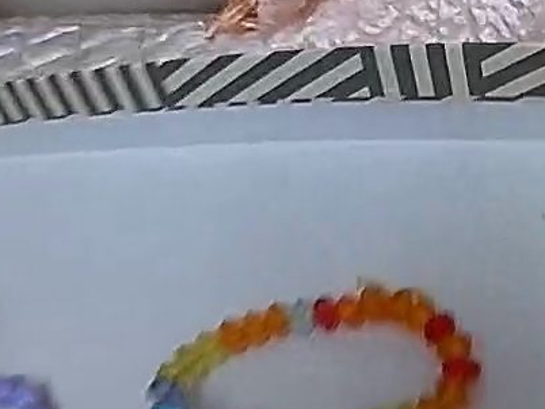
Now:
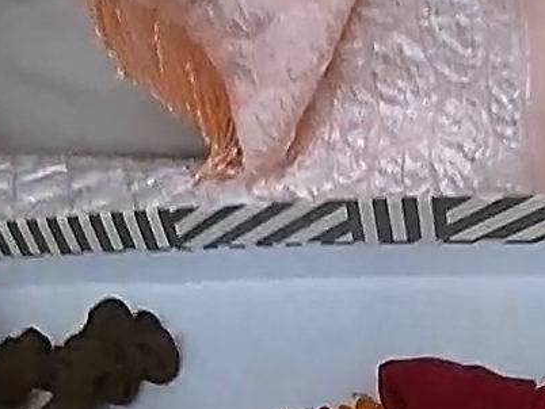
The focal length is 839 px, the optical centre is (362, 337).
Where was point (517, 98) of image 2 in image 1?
out of view
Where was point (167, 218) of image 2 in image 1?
[155, 72]
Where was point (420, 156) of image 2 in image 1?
[458, 0]
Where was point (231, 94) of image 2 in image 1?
out of view
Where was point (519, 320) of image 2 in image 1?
out of view
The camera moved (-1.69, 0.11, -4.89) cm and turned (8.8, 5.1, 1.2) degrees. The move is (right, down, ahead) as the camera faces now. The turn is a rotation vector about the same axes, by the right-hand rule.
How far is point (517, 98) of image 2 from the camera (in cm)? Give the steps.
Match in image 1: out of view, so can't triangulate
Estimated depth ≈ 29.6 cm
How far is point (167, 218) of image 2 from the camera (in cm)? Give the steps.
Match in image 1: (155, 72)
Lens distortion: too large to triangulate
Estimated depth ≈ 30.2 cm
